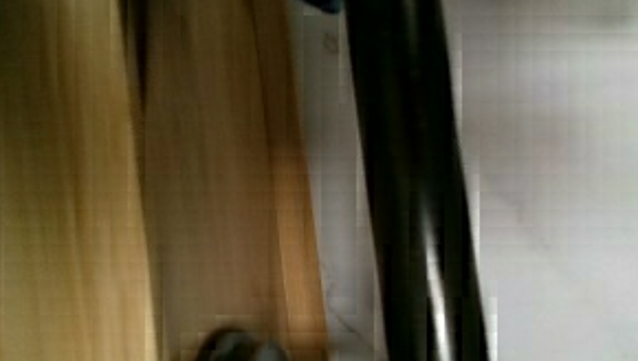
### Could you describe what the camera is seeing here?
The view is a blurry close-up with brown, wood-like panels on the left and a long, shiny black bar running from top to bottom beside them. Behind the bar is a pale grey-white surface. A small dark object peeks in at the bottom edge, and a bit of something dark blue shows at the top.

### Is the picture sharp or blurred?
Blurred

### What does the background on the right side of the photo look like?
It is a plain, pale grey-white surface with a few faint marks.

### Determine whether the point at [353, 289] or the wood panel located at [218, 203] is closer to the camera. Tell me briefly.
That's the wood panel located at [218, 203].

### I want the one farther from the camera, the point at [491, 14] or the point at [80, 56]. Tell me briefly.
The point at [491, 14] is further.

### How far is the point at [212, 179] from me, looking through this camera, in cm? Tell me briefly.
Roughly 15.6 centimetres from the viewpoint.

